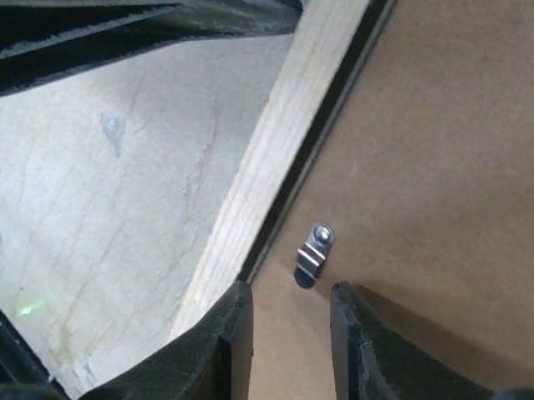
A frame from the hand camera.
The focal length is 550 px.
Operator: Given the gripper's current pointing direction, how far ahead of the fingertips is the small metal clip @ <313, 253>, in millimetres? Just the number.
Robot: 12
